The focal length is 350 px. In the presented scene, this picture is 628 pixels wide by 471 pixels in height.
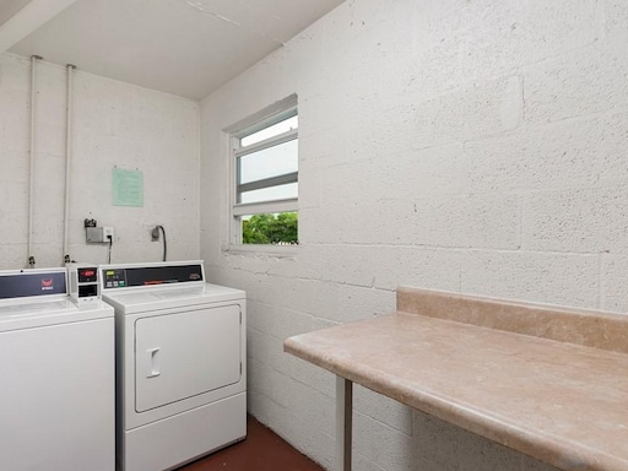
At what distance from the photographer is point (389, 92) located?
5.36ft

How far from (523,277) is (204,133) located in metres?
2.64

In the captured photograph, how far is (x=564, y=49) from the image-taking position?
3.84 feet

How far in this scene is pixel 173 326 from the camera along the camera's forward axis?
6.13 feet

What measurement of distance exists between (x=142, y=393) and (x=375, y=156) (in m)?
1.66

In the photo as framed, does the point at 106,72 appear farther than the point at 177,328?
Yes

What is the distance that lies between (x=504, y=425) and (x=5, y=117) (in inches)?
118

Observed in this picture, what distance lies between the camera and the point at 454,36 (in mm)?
1432

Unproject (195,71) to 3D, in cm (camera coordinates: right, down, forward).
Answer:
(-86, -117, 253)

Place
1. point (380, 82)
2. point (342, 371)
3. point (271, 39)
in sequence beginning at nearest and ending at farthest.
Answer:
point (342, 371)
point (380, 82)
point (271, 39)

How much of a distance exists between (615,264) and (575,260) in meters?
0.09

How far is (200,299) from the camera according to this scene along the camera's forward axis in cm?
199

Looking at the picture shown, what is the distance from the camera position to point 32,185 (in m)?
2.27

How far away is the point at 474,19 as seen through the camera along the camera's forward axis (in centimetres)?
138

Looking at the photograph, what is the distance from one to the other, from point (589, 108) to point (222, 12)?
1.73 metres

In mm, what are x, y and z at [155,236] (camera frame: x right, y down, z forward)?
(-1294, 7, 2808)

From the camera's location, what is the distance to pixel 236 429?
2.11m

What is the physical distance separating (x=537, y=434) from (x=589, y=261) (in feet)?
2.44

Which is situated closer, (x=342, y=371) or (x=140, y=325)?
(x=342, y=371)

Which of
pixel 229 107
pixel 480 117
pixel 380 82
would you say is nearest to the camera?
pixel 480 117

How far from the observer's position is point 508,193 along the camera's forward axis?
1278mm

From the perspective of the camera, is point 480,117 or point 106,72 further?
point 106,72

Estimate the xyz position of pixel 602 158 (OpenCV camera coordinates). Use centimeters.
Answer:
(86, -23, 109)
